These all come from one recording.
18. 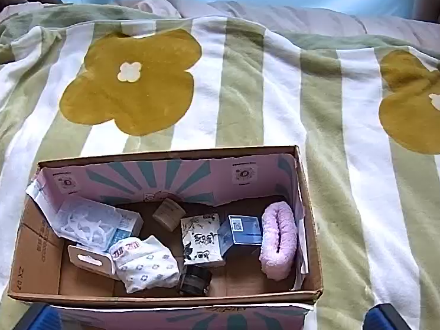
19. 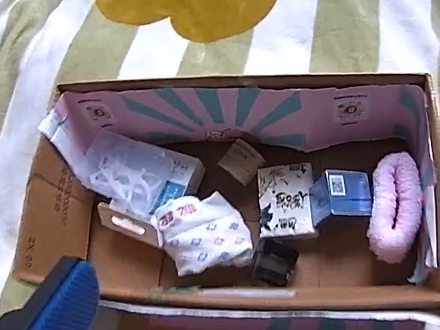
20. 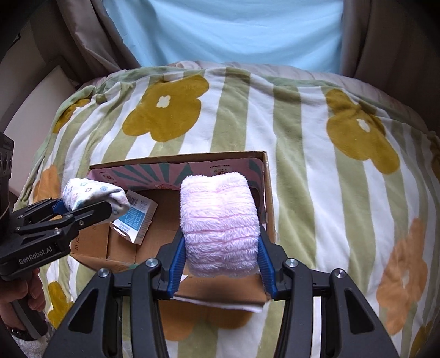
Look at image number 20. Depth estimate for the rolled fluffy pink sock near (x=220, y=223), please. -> 10.3 cm
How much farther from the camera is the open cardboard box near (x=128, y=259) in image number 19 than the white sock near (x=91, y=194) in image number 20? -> 27.4 cm
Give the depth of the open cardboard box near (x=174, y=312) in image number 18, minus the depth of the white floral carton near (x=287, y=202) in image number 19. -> -5.6 cm
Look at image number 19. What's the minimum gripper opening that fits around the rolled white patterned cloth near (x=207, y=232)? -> 7.1 cm
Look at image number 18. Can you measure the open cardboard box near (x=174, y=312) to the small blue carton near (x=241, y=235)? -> 12.0 cm
